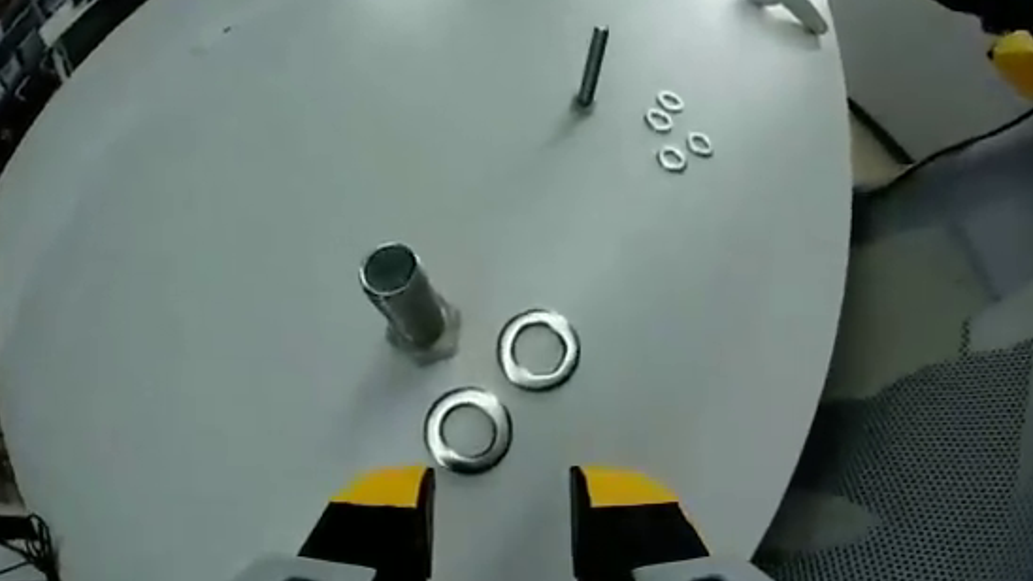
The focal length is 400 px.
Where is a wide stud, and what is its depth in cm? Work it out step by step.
Location: (406, 297)
Edge pixels: (385, 318), (432, 286)
Size in pixels = sqrt((432 - 385)^2 + (318 - 286)^2) = 57 px
True size: about 1.7 cm
Depth = focal length * true size / size in pixels = 400 * 1.7 / 57 = 11.9 cm
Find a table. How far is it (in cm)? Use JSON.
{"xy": [204, 210], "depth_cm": 19.7}
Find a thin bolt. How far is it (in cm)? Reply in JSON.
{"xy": [592, 66], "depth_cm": 19.0}
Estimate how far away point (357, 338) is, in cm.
17.1
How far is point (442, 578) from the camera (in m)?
0.134
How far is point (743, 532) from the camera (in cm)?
13.7
